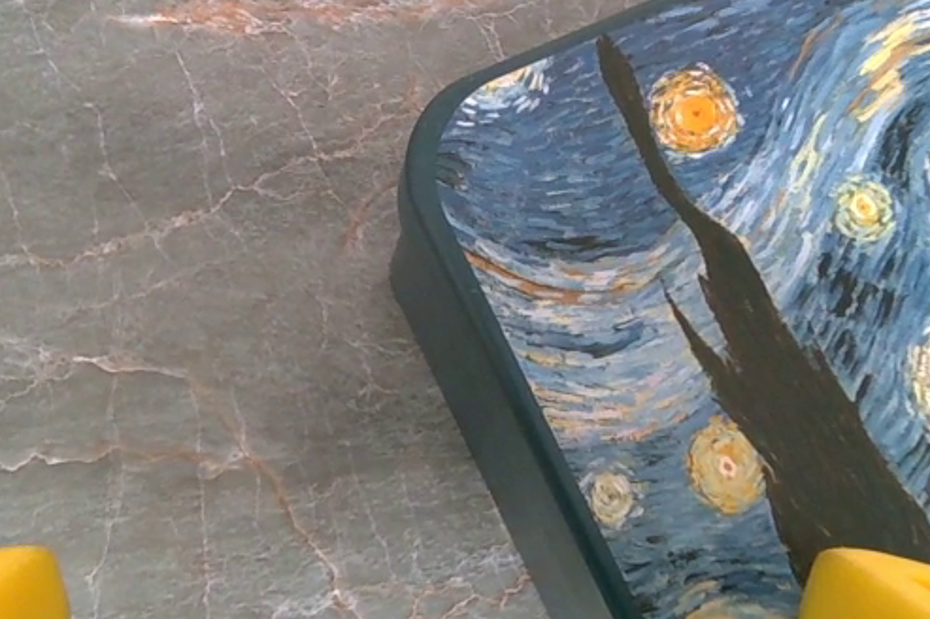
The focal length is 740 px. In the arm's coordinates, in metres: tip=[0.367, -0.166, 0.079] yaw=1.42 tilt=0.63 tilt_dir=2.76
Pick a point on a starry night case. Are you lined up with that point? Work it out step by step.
Starry night case: at (717, 280)
Spot straight below the gripper: (387, 522)
Gap right in the picture ≈ 0.037 m
Gap up in the picture ≈ 0.038 m
Picture right, in the arm's axes = (cos(yaw), sin(yaw)) = (cos(1.42), sin(1.42)) = (0.150, 0.989)
Picture up, in the arm's axes = (-sin(yaw), cos(yaw)) = (-0.989, 0.150)
Move = gap right × picture right + gap up × picture up = 0.037 × (0.150, 0.989) + 0.038 × (-0.989, 0.150) = (-0.032, 0.042) m
New position = tip + move = (0.367, -0.166) + (-0.032, 0.042) = (0.335, -0.124) m
Length of the move = √((-0.032)² + 0.042²) = 0.053 m
Lined up (within 0.02 m)? 0.053 ≥ 0.02, so no
